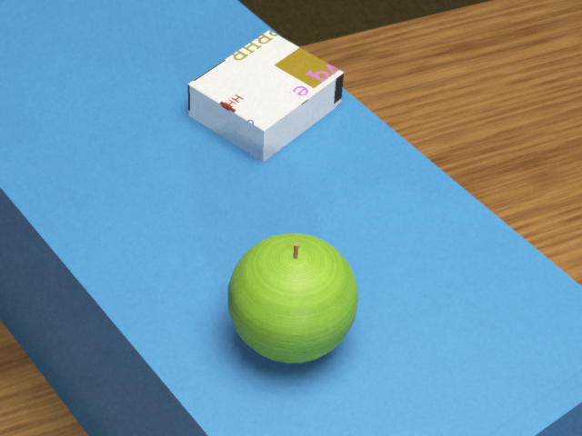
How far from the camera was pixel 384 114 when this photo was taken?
1.11m

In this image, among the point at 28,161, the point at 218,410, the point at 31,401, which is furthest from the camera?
the point at 31,401

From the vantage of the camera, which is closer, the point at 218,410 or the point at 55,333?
the point at 218,410

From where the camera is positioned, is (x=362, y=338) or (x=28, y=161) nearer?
(x=362, y=338)

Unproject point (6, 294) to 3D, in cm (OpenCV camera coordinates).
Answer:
(-21.0, 5.7, 86.3)

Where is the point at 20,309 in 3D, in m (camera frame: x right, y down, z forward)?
(-0.196, 0.066, 0.848)

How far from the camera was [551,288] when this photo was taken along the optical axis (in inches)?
28.01

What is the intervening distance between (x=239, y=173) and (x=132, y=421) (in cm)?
17.5

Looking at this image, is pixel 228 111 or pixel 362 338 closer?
pixel 362 338

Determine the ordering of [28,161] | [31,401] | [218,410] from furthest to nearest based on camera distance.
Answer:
[31,401] → [28,161] → [218,410]

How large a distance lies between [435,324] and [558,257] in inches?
13.09

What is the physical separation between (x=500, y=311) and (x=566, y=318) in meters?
0.04

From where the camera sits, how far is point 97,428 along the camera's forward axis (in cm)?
81.4

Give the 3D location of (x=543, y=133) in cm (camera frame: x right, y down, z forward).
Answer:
(23.7, -7.9, 109.6)

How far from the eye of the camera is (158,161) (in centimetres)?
77.5

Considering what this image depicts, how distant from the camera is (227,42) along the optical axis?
86.6 centimetres

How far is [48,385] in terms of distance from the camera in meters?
0.88

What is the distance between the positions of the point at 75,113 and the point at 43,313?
0.456 feet

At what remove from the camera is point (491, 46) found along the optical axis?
1.19 m

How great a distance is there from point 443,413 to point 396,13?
6.260 feet

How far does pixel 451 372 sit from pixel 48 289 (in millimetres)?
271

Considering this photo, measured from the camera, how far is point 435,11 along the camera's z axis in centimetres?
247.9

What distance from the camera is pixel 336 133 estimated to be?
80.1cm
